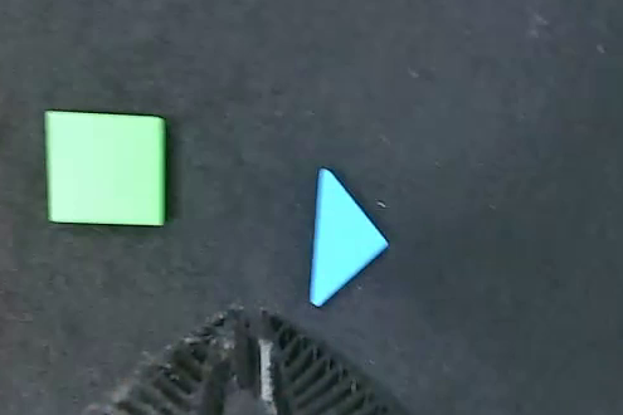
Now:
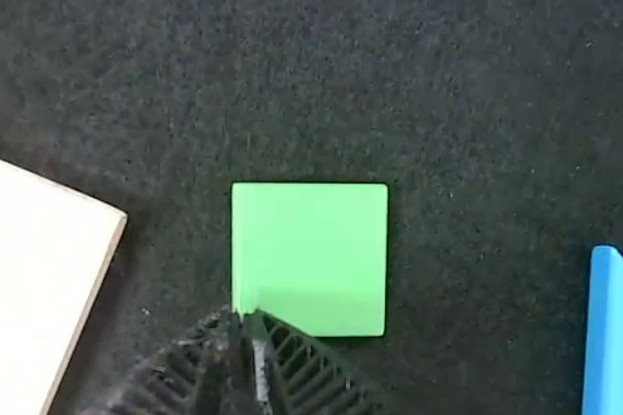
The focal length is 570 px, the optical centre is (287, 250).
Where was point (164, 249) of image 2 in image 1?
[2, 159]
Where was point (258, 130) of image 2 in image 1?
[71, 74]
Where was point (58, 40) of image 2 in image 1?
out of view
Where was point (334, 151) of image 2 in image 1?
[129, 92]
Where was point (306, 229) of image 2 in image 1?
[102, 147]
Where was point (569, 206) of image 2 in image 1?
[303, 140]
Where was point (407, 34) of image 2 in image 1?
[181, 8]
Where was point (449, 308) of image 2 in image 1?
[217, 210]
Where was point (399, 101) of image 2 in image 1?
[177, 57]
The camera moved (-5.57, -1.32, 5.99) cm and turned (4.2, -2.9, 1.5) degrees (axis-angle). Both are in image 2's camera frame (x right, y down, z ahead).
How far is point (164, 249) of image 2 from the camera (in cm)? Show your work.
In image 1: (2, 159)
Lens distortion: small
With the camera's turn undone = (2, 159) rotated by (-4.2, 2.9, -1.5) degrees = (38, 210)
Parallax in x = 38 - 164 = -126 px
Pixels from centre = 38 - 287 = -249 px
Depth = (focal length * move right - pixels from centre * move ahead) / parallax = (570 * (-5.57) - (-249) * 5.99) / (-126) = (-3174.9 - (-1491.51)) / (-126) = -1683.39 / (-126) = 13.4 cm
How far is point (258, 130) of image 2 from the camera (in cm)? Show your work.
In image 1: (71, 74)
Lens distortion: small
With the camera's turn undone = (71, 74) rotated by (-4.2, 2.9, -1.5) degrees = (103, 127)
Parallax in x = 103 - 258 = -155 px
Pixels from centre = 103 - 287 = -184 px
Depth = (focal length * move right - pixels from centre * move ahead) / parallax = (570 * (-5.57) - (-184) * 5.99) / (-155) = (-3174.9 - (-1102.16)) / (-155) = -2072.74 / (-155) = 13.4 cm
